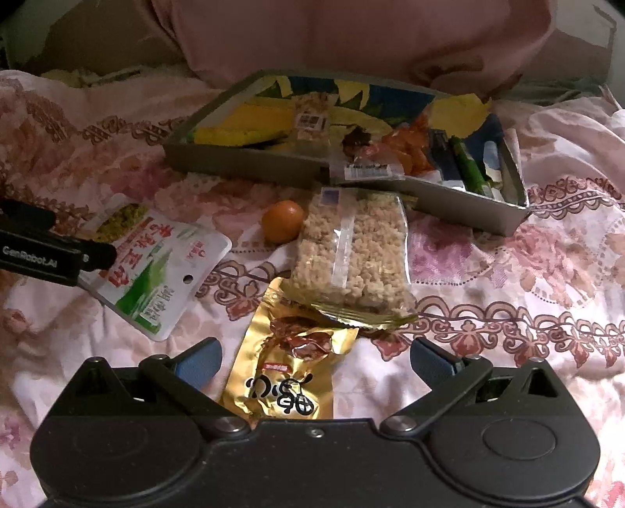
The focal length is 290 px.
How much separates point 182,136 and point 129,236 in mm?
137

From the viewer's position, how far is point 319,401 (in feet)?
0.464

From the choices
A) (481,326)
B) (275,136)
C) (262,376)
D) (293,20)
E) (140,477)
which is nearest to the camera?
(140,477)

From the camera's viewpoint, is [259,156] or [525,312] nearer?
[525,312]

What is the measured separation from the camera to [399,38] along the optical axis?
0.415 m

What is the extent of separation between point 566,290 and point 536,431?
0.222 meters

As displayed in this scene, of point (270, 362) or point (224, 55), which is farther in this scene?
point (224, 55)

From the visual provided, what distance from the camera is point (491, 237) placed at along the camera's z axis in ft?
0.712

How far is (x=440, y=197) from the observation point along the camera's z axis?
21.1 cm

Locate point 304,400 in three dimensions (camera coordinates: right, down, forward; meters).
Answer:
(-0.006, 0.067, 0.141)

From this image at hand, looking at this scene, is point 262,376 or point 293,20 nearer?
point 262,376

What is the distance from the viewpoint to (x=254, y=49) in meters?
0.472

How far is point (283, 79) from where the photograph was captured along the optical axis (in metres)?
0.394

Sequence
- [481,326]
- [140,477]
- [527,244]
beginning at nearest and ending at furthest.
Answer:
[140,477] < [481,326] < [527,244]

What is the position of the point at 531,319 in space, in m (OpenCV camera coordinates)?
(0.155, 0.036, 0.167)

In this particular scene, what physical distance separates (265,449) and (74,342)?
0.188m

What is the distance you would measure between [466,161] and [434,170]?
5.7 centimetres

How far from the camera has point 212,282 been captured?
194mm

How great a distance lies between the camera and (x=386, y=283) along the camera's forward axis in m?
0.173

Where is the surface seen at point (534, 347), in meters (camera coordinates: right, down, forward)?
(0.149, 0.053, 0.153)

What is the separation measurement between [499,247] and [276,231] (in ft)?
0.587

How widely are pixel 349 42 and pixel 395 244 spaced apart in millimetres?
515

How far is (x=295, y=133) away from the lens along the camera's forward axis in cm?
25.3
